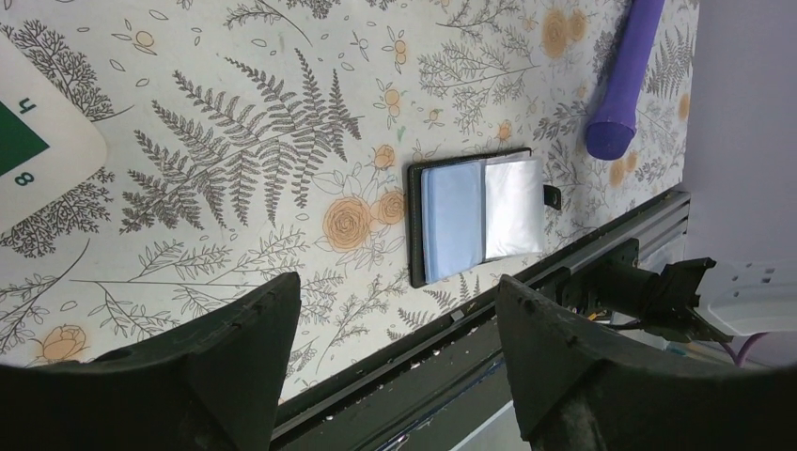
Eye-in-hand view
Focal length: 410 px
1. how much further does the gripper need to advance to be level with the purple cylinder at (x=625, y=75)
34 cm
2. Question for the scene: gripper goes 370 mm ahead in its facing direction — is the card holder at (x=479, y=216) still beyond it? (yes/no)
no
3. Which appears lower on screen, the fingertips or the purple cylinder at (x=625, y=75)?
the fingertips
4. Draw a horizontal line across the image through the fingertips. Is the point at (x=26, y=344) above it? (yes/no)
no
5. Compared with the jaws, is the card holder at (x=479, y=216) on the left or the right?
right
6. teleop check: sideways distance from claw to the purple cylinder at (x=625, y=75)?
25 cm to the right
